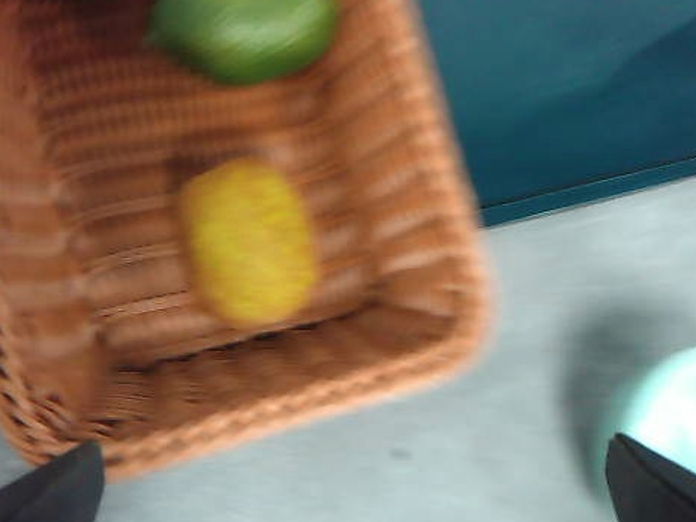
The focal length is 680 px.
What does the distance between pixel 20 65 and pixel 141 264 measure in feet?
0.32

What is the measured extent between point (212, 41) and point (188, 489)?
194 mm

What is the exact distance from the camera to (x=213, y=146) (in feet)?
1.06

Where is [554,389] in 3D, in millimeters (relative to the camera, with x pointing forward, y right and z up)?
(356, 109, -68)

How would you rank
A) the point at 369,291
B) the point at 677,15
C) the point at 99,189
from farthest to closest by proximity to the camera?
the point at 677,15, the point at 369,291, the point at 99,189

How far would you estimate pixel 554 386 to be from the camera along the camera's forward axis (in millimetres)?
356

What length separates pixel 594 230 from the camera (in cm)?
37.9

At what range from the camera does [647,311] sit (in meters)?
0.38

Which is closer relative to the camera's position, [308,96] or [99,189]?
[99,189]

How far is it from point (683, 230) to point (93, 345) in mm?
324

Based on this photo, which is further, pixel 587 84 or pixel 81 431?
pixel 587 84

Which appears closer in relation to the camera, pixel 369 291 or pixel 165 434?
pixel 165 434

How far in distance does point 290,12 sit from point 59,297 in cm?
15.2

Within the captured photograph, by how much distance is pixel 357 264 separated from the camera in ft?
1.08

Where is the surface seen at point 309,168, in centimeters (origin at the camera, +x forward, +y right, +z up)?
(33.4, -1.9, 4.5)

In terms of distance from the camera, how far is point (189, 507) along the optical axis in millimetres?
300

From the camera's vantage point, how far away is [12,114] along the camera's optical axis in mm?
284

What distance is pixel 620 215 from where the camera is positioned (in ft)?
1.26

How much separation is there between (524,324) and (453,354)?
0.09 m

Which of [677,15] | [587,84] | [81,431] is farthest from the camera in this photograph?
[677,15]

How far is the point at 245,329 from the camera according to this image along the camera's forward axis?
311 millimetres

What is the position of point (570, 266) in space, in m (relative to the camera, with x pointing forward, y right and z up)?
(0.371, 0.122, -0.003)

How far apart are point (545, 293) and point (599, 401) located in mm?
65
